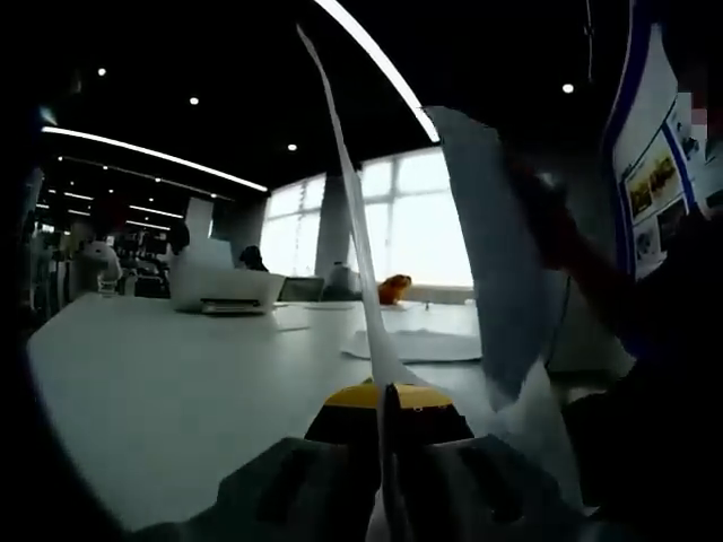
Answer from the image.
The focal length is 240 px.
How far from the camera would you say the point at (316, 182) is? about 3.754 meters
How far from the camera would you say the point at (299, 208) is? about 3.891 meters
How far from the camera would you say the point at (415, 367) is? about 0.361 meters
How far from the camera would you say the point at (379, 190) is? about 3.097 meters
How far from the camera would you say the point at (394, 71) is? about 1.409 meters
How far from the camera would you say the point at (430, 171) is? about 2.732 meters
